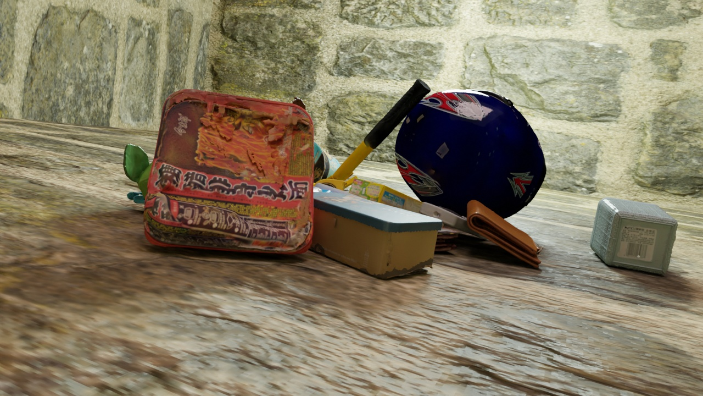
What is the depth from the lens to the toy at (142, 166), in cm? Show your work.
Edge pixels: (127, 197), (299, 98)
Actual span across the view ≈ 26.9 cm
Apparent span = √((299 − 127)² + (197 − 98)²) = 198 px
Focal length ≈ 500 px
Depth = focal length × actual span ÷ apparent span = 500 × 26.9 ÷ 198 = 67.9 cm
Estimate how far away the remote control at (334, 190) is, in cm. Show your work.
Edge pixels: (314, 197), (366, 198)
Actual span across the view ≈ 8.0 cm
Apparent span = √((366 − 314)² + (198 − 197)²) = 52 px
Depth = focal length × actual span ÷ apparent span = 500 × 8.0 ÷ 52 = 76.9 cm
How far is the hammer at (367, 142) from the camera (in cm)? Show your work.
Edge pixels: (428, 85), (331, 185)
Actual span across the view ≈ 26.2 cm
Apparent span = √((428 − 331)² + (185 − 85)²) = 139 px
Depth = focal length × actual span ÷ apparent span = 500 × 26.2 ÷ 139 = 94.2 cm
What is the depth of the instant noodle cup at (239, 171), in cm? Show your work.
Edge pixels: (150, 171), (312, 171)
Actual span across the view ≈ 17.4 cm
Apparent span = 312 − 150 = 162 px
Depth = focal length × actual span ÷ apparent span = 500 × 17.4 ÷ 162 = 53.7 cm
